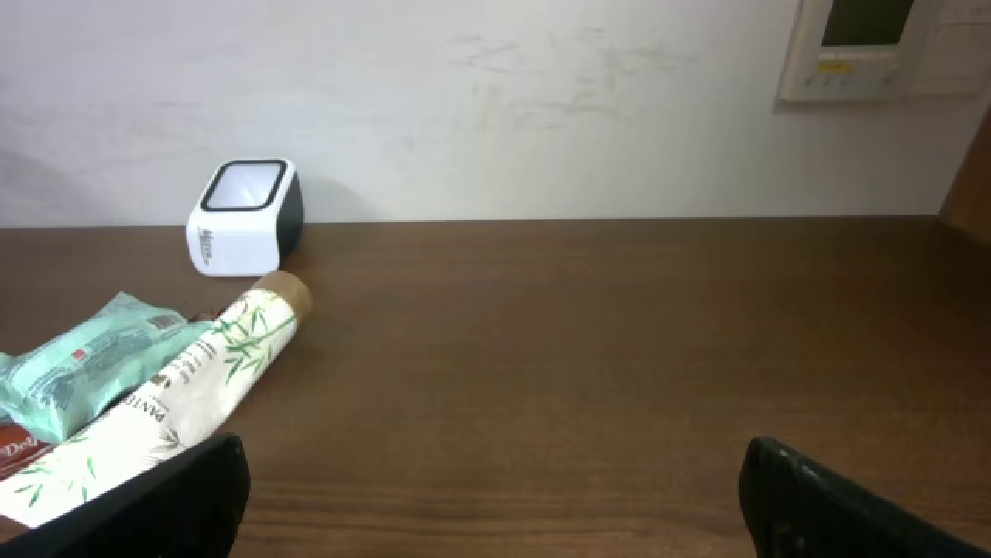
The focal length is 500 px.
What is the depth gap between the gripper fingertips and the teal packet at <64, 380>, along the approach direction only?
16.2cm
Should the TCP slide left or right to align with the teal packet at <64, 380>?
left
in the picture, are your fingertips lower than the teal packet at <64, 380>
yes
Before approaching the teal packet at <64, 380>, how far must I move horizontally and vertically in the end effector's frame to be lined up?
left: 24.6cm, down: 10.1cm
